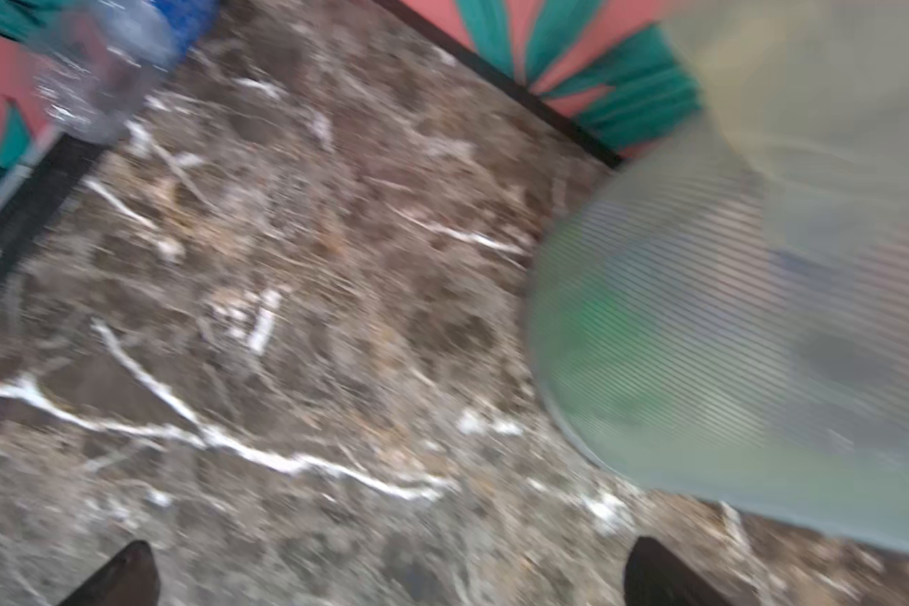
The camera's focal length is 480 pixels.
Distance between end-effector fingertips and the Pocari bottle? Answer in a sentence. The distance from the fingertips to the Pocari bottle is 327 millimetres.
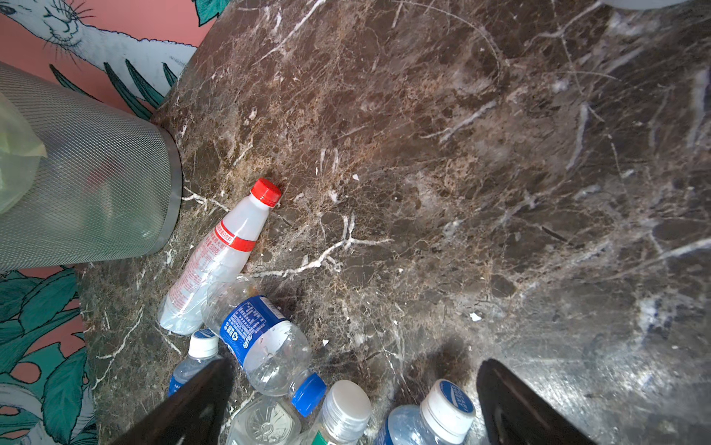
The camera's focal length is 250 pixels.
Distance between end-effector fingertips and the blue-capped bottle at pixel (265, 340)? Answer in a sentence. The distance from the fingertips to the blue-capped bottle at pixel (265, 340) is 168 millimetres.
